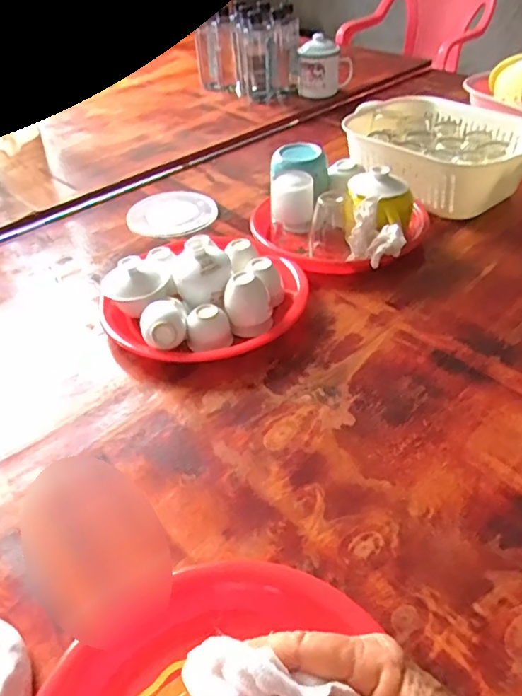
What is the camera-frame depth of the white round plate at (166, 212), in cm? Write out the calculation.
Edge pixels: (125, 220), (218, 210)
Real size across the view: about 15.1 cm
Size in pixels = sqrt((218 - 125)^2 + (220 - 210)^2) = 94 px
Focal length: about 550 px
Distance = focal length * real size / size in pixels = 550 * 15.1 / 94 = 88.4 cm
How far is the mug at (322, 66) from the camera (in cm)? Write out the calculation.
Edge pixels: (321, 32), (321, 99)
Real size across the view: about 14.6 cm
Size in pixels = 99 - 32 = 67 px
Distance = focal length * real size / size in pixels = 550 * 14.6 / 67 = 119.9 cm
